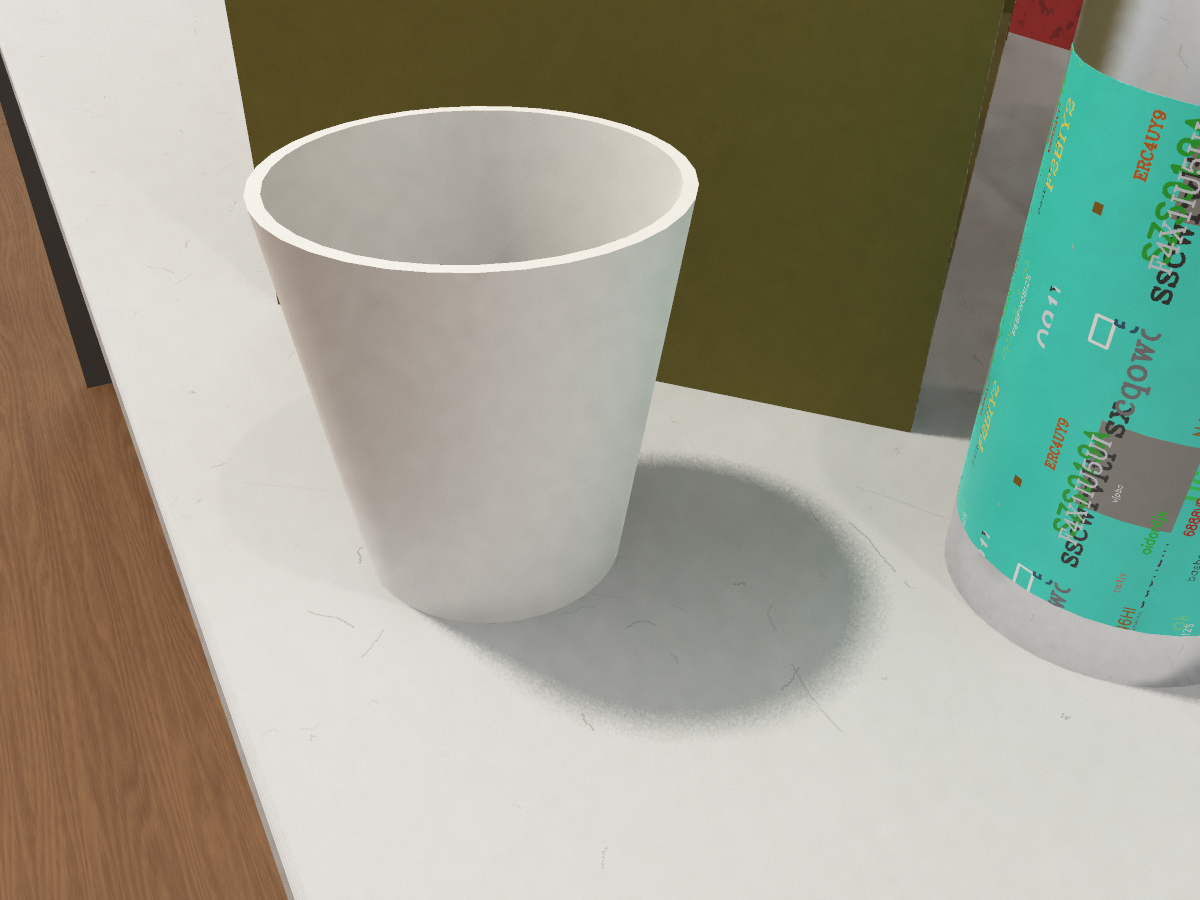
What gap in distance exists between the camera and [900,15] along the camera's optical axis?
0.245 meters

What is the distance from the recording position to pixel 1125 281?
0.185 m

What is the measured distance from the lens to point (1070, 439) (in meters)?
0.205

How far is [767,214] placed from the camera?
282 millimetres

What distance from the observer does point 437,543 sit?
8.69 inches

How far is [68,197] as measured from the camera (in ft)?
1.422

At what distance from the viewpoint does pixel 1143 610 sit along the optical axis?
21.3 centimetres

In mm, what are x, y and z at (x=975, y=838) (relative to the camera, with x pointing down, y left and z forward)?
(70, -68, 194)

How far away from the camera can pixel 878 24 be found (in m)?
0.248

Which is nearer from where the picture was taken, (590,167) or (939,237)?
(590,167)

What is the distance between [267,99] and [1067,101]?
0.738 ft

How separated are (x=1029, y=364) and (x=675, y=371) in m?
0.125

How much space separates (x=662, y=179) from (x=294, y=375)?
148mm

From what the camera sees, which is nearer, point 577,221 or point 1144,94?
point 1144,94

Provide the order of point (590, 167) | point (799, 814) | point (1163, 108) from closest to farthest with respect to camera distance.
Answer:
point (1163, 108) → point (799, 814) → point (590, 167)

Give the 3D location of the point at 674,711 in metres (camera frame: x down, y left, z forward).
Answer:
(0.053, -0.015, 0.217)
